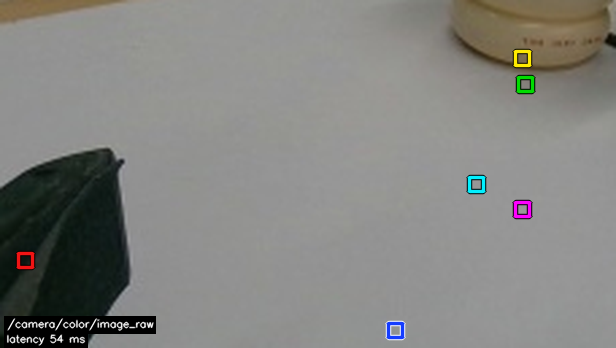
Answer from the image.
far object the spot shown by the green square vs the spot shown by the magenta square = spot shown by the green square
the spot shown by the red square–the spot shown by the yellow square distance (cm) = 33
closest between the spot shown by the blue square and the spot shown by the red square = spot shown by the red square
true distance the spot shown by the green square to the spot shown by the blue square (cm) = 20
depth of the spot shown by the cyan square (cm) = 27
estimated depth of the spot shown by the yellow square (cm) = 34
